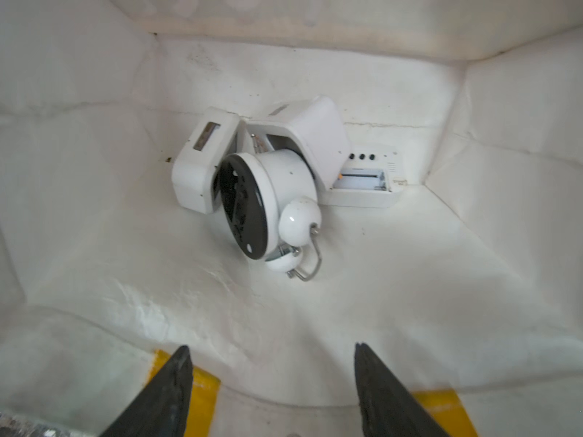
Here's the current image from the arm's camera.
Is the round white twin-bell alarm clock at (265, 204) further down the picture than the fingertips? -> no
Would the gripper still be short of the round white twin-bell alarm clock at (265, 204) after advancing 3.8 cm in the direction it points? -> yes
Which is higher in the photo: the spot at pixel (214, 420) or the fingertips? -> the fingertips
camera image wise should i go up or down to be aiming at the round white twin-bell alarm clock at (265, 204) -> up
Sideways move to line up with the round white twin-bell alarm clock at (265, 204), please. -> left 0.5 cm
